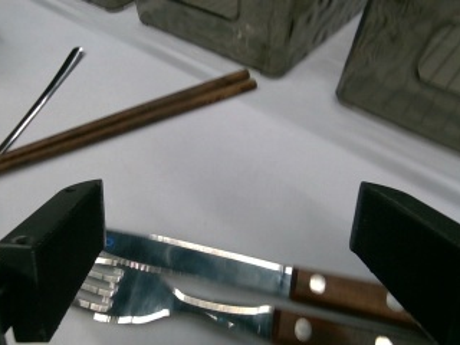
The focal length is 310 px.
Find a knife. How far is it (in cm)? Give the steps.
Location: (358, 298)
Endpoints: (259, 290), (266, 260)
Size in the image = sqrt((266 - 259)**2 + (290 - 260)**2) = 31 px
Actual size ~ 1.2 cm
Depth = focal length * actual size / size in the image = 310 * 1.2 / 31 = 12.0 cm
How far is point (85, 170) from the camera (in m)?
0.18
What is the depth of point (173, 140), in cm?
18.7
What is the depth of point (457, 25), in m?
0.13
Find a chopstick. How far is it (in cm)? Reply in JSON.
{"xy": [236, 82], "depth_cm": 21.1}
